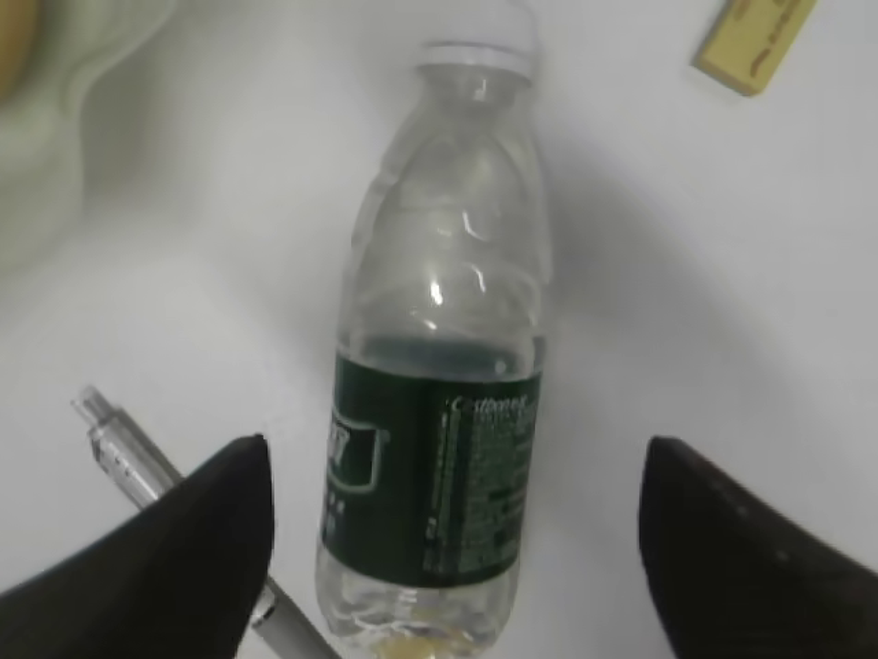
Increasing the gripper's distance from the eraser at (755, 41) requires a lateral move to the left.
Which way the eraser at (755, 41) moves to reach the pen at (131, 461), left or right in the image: left.
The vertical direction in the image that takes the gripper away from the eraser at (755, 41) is down.
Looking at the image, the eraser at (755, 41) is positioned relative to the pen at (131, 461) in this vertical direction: up.
